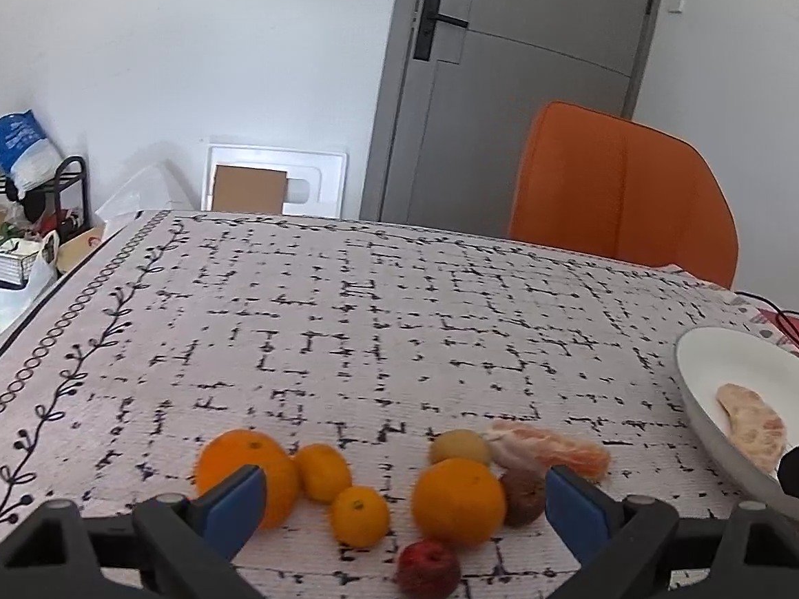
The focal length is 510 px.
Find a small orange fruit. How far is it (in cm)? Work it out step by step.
Pixel: (357, 514)
Edge pixels: (330, 518), (389, 518)
Span in the image = 389 − 330 = 59 px
Real span ≈ 2.3 cm
Depth = focal length × real span ÷ span in the image = 510 × 2.3 ÷ 59 = 19.9 cm
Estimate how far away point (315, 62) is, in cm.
140.1
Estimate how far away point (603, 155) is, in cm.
74.8
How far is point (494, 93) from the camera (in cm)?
149.4
